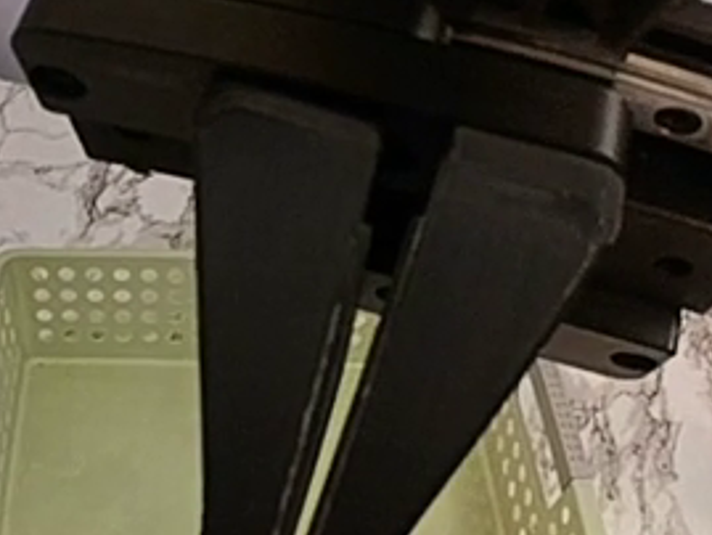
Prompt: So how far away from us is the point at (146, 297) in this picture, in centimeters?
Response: About 48.4 cm

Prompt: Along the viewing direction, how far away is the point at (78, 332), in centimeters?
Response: About 49.2 cm

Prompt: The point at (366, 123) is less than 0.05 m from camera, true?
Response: No

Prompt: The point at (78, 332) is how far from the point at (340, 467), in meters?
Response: About 0.431 m

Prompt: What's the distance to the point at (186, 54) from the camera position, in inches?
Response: About 3.8 in

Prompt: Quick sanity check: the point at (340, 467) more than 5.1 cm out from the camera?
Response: Yes

